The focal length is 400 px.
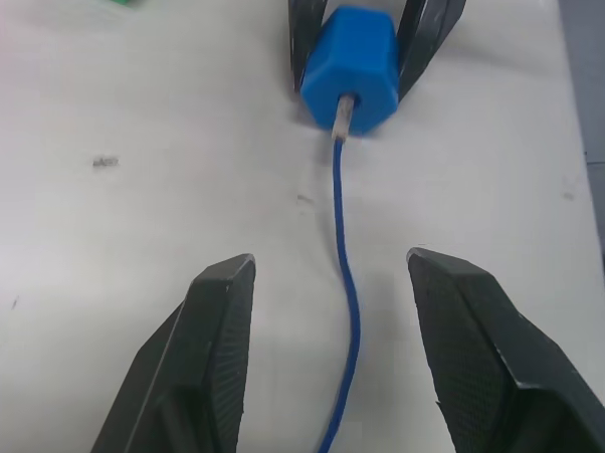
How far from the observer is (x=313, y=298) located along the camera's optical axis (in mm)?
114

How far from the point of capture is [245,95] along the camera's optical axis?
5.84 inches

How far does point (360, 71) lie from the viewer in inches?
4.68

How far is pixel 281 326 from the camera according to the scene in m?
0.11

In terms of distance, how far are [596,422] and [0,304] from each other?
13.2 cm

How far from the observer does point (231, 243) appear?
0.391ft

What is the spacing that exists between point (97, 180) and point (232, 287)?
0.08m

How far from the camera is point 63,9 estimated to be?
0.16 meters

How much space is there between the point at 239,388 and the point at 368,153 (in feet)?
0.31

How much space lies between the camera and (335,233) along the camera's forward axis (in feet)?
0.41

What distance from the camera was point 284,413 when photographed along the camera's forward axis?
0.326 feet

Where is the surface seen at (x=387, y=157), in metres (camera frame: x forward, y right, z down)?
(0.142, 0.030, -0.025)

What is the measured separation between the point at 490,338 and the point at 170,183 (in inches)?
4.05

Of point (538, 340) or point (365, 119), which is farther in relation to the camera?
point (365, 119)

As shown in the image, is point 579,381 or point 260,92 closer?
point 579,381

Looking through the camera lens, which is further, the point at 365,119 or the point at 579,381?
the point at 365,119

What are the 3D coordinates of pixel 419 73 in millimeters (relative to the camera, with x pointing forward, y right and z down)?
(137, 40, -53)

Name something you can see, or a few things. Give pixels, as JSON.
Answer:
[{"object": "dark-blue lace", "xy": [340, 230]}]
